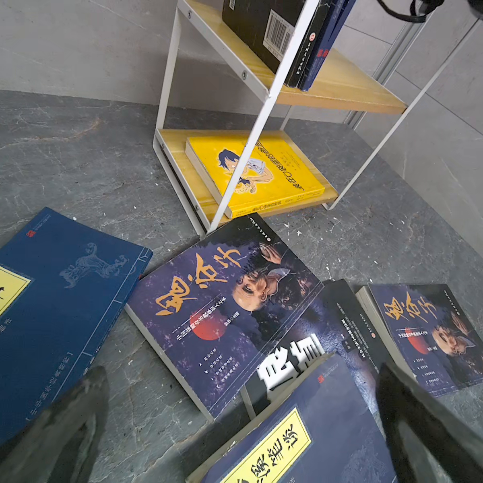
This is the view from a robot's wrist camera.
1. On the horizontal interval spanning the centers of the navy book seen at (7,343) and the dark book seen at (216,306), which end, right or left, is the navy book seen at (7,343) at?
left
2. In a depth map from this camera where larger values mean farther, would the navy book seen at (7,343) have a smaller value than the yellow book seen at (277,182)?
yes
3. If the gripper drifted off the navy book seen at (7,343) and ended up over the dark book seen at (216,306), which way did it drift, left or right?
right
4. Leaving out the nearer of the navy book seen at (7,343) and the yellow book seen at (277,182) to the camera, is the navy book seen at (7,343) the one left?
no
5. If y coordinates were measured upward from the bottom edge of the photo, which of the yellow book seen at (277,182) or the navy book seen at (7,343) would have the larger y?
the yellow book
